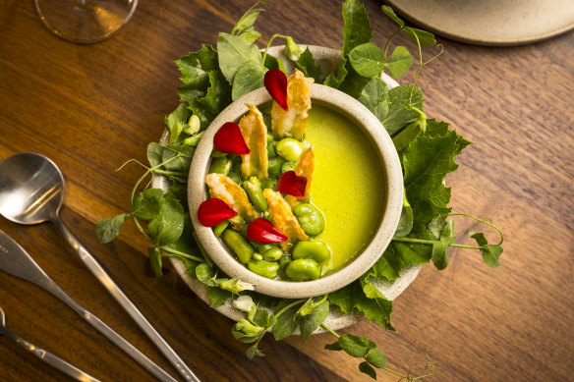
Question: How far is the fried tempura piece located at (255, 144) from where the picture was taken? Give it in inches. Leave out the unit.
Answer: 18.8

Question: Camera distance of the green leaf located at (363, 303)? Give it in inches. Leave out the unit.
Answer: 19.2

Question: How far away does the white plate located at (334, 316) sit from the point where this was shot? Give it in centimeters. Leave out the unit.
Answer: 49.6

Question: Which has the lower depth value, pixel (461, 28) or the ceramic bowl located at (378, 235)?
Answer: ceramic bowl located at (378, 235)

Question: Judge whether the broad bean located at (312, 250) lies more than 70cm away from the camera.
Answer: no

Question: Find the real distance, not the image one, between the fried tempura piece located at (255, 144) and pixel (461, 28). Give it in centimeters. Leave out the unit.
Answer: 18.5

